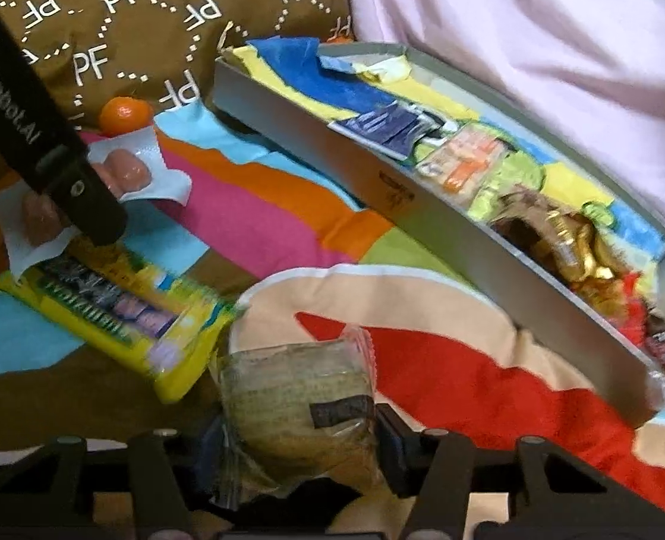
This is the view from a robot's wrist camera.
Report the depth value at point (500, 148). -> 29.7 cm
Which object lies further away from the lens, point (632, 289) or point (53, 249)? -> point (632, 289)
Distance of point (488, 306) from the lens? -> 21.3 cm
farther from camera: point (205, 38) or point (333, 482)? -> point (205, 38)
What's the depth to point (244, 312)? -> 20.2 cm
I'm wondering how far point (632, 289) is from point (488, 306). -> 11.6 cm
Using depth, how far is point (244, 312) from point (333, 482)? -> 8.8 cm
